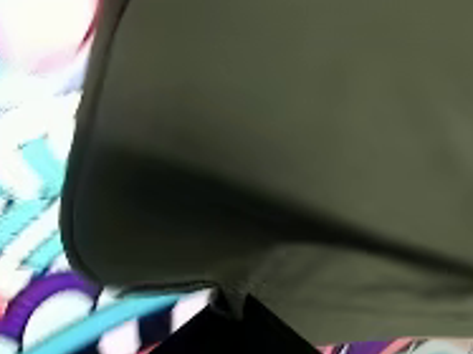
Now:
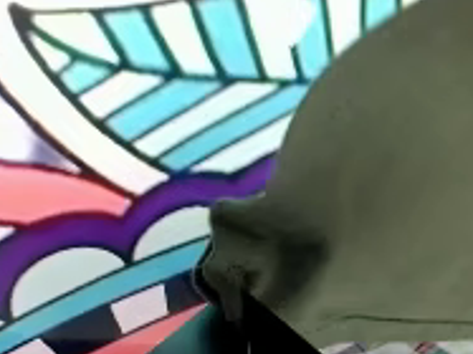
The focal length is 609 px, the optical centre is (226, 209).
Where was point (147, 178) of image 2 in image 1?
[17, 273]
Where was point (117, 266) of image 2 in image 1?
[15, 344]
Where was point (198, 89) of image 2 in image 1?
[34, 207]
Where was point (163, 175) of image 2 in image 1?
[28, 269]
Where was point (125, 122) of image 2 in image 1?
out of view
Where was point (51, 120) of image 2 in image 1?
out of view
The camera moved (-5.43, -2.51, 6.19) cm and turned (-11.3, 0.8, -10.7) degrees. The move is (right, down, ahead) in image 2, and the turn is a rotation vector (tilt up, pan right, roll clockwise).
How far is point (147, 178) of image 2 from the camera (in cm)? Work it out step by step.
In image 1: (17, 273)
Lens distortion: small
With the camera's turn undone = (17, 273) rotated by (11.3, -0.8, 10.7) degrees = (9, 112)
Parallax in x = 9 - 147 = -138 px
Pixels from centre = 9 - 226 = -217 px
Depth = (focal length × move right - pixels from centre × move ahead) / parallax = (609 × (-5.43) - (-217) × 6.19) / (-138) = (-3306.87 - (-1343.23)) / (-138) = -1963.64 / (-138) = 14.2 cm
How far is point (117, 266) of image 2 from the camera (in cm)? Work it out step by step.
In image 1: (15, 344)
Lens distortion: small
With the camera's turn undone = (15, 344) rotated by (11.3, -0.8, 10.7) degrees = (-1, 181)
Parallax in x = -1 - 117 = -118 px
Pixels from centre = -1 - 226 = -227 px
Depth = (focal length × move right - pixels from centre × move ahead) / parallax = (609 × (-5.43) - (-227) × 6.19) / (-118) = (-3306.87 - (-1405.13)) / (-118) = -1901.74 / (-118) = 16.1 cm
